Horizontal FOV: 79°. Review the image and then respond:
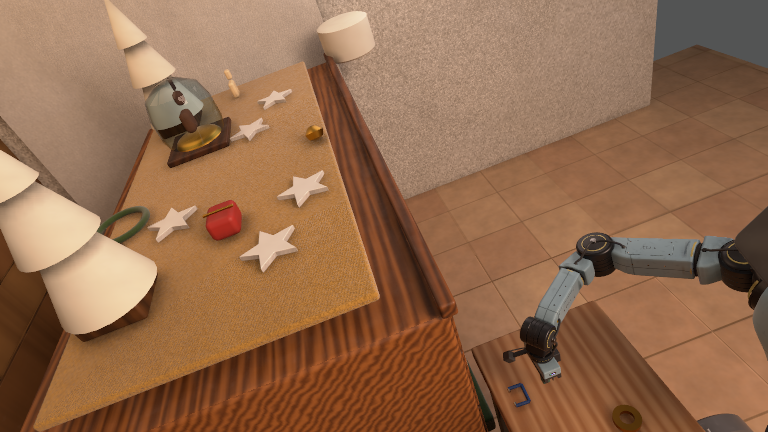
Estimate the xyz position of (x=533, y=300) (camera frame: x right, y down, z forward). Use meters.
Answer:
(0.824, 0.466, 2.562)

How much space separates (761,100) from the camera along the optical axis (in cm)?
330.5

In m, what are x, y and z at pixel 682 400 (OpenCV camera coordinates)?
(1.263, 0.780, 1.966)

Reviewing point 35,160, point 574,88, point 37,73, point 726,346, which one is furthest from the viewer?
point 574,88

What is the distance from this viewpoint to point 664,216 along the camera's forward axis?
9.026ft

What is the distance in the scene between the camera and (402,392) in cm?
114.5

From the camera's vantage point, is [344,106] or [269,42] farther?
[269,42]

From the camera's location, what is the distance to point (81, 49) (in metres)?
2.468

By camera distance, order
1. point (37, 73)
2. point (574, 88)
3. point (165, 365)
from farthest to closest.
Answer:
point (574, 88) → point (37, 73) → point (165, 365)

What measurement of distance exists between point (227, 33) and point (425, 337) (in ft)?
7.314

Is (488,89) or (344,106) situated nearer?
(344,106)

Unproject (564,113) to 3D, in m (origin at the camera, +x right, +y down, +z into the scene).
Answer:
(1.360, -0.772, 3.501)

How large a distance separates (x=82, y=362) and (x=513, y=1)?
2935mm

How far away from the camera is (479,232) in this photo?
10.148ft

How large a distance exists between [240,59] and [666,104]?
3.143m

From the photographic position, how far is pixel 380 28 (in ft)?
9.325

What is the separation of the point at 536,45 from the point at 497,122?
0.573 m

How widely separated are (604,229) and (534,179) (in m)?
0.690

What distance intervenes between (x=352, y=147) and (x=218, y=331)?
87.8 cm

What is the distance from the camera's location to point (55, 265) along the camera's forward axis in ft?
3.507

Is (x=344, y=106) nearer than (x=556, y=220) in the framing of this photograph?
Yes

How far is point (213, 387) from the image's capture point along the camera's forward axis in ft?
3.460

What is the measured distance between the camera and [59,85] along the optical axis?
2539mm
